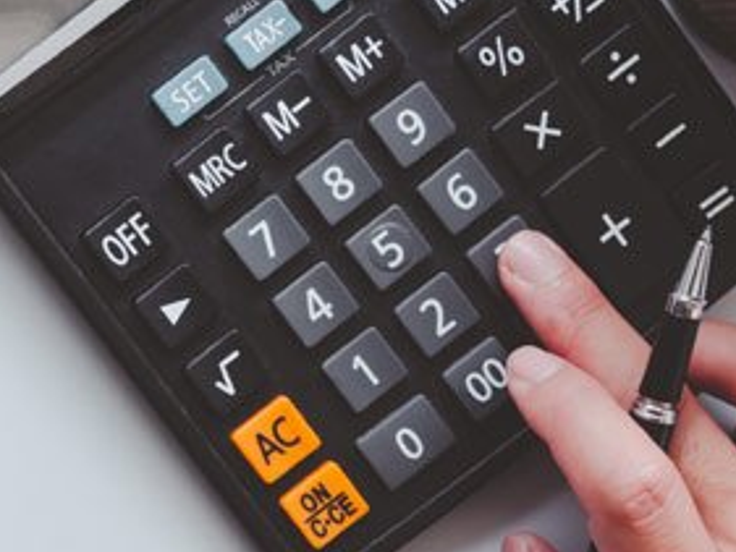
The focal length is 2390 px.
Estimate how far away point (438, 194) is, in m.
0.52
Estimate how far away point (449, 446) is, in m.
0.53
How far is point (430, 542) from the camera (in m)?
0.55
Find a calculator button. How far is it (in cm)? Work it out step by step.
Location: (616, 228)
Endpoints: (572, 173), (661, 281)
Span in pixels = √((661 - 572)² + (281 - 173)²) = 140 px
Physical span ≈ 3.1 cm
Depth = focal length × physical span / span in pixels = 2390 × 3.1 / 140 = 52.9 cm
